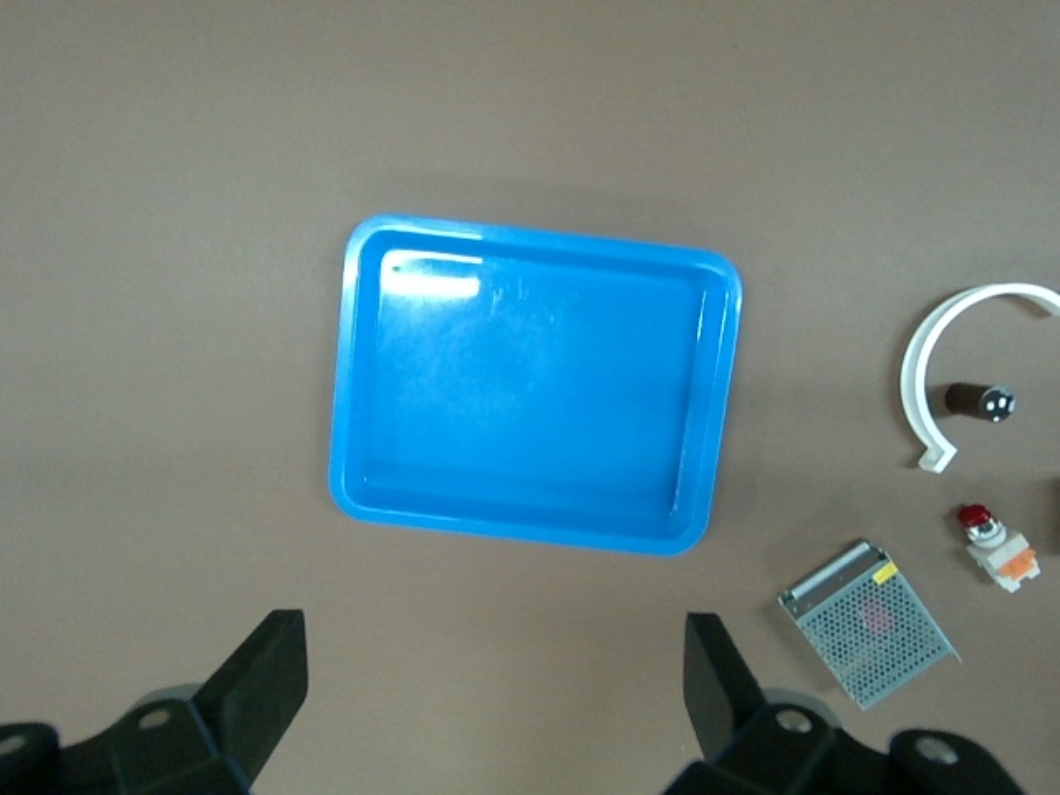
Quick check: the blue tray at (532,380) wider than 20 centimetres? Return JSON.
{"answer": true}

